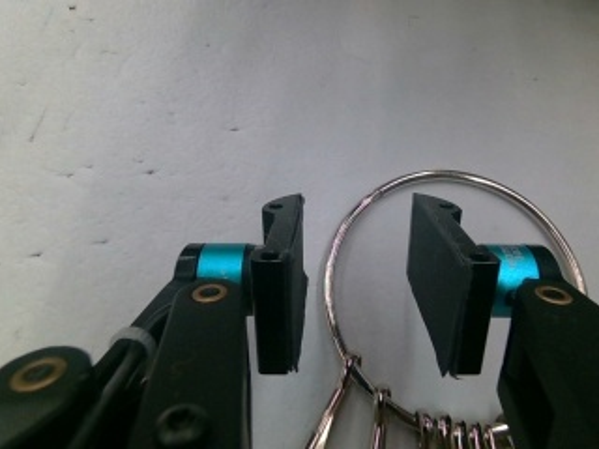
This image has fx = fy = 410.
From where the camera stands, is point <455, 208> or point <98, 55> closer?
Answer: I'd say point <455, 208>.
From where the camera stands, is point <14, 223> or point <167, 107> closer?
Answer: I'd say point <14, 223>.
What is the distance between the camera and point <186, 236> (meters)?
Answer: About 0.134 m from the camera.
